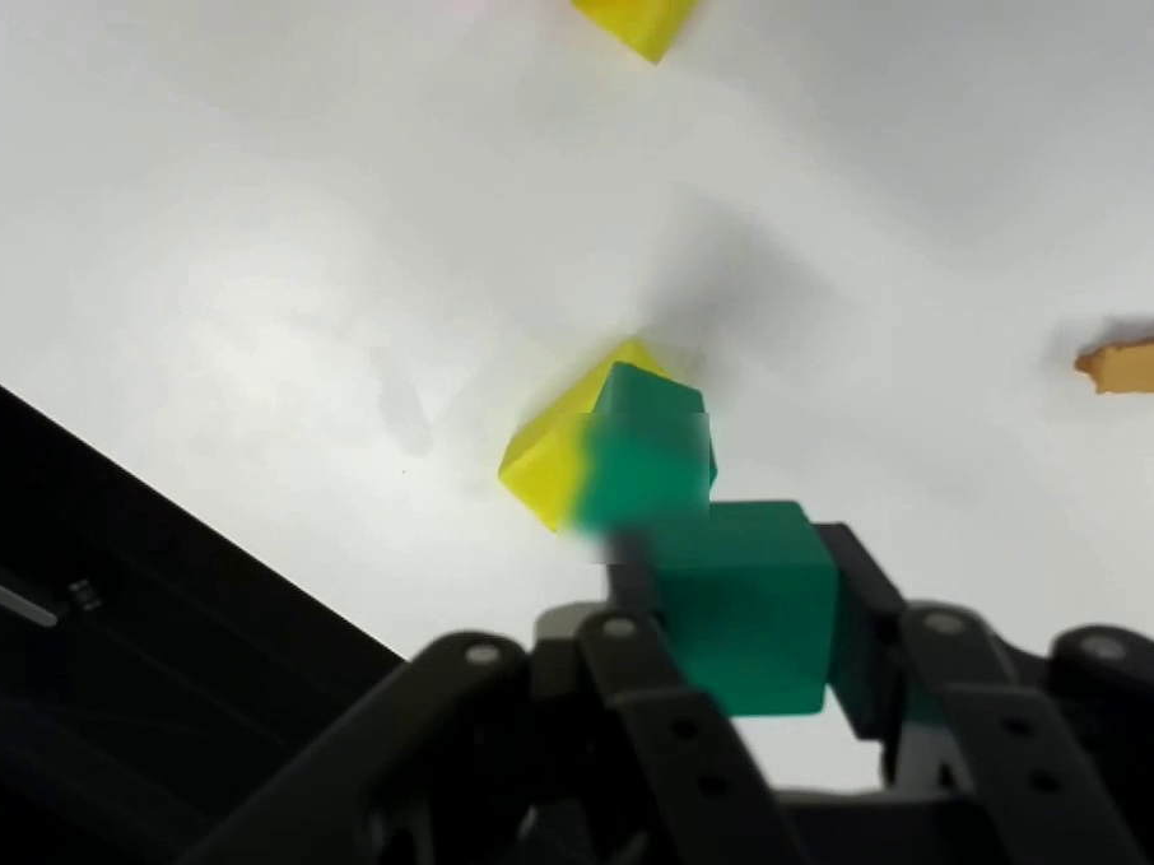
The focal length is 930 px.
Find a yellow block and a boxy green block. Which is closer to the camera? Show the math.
Yellow block: pixel (540, 469), depth ≈ 30.0 cm
Boxy green block: pixel (744, 568), depth ≈ 14.9 cm
Compare the depths: 14.9 < 30.0
Closer: boxy green block
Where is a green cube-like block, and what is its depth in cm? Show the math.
Position in the image: (648, 447)
Edges: (585, 444), (714, 463)
Apparent size = √((714 − 585)² + (463 − 444)²) = 130 px
Actual size ≈ 3.3 cm
Distance = focal length × actual size / apparent size = 930 × 3.3 / 130 = 23.6 cm
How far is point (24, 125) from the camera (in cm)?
29.8
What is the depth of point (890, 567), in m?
0.341
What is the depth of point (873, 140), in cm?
28.1
